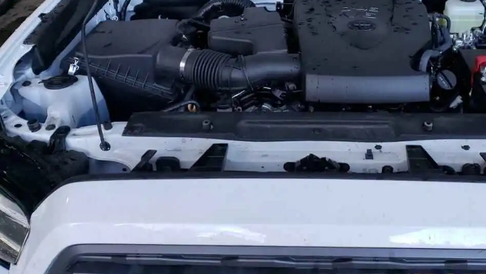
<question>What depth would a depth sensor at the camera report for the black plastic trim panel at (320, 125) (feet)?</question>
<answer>around 4.8 ft</answer>
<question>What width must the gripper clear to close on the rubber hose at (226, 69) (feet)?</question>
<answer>around 0.3 ft</answer>
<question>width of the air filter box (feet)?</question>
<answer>around 0.9 ft</answer>
